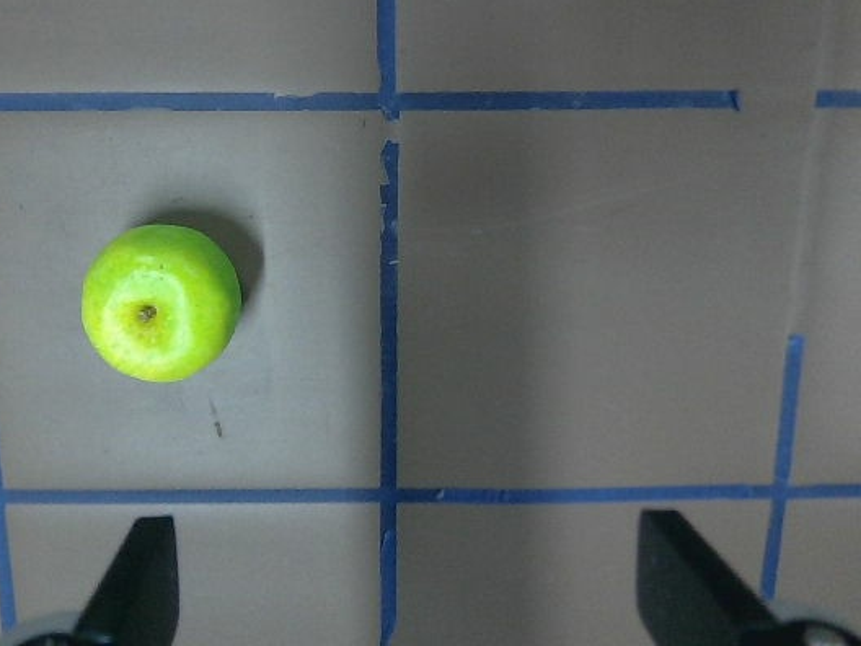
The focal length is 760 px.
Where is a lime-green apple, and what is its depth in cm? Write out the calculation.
Location: (160, 291)
Edges: (82, 302), (240, 302)
Apparent size = 240 - 82 = 158 px
Real size ≈ 7.9 cm
Distance = focal length · real size / apparent size = 760 · 7.9 / 158 = 38.0 cm
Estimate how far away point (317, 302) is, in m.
0.44
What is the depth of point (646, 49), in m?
0.41
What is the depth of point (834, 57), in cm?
41.1
